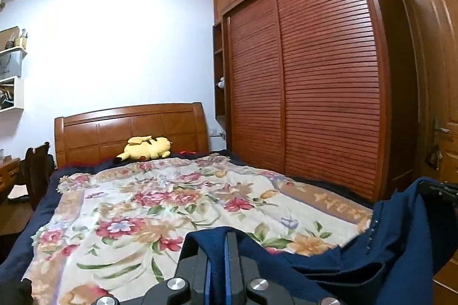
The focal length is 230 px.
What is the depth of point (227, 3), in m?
1.72
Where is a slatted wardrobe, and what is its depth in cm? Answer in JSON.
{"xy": [318, 83], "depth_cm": 105.3}
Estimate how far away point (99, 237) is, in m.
0.73
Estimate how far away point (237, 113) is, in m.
1.81
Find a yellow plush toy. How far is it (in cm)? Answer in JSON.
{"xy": [145, 149], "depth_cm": 173.4}
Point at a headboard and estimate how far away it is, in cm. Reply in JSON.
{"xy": [132, 127], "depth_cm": 184.4}
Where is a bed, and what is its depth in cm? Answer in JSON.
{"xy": [158, 209], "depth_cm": 99.2}
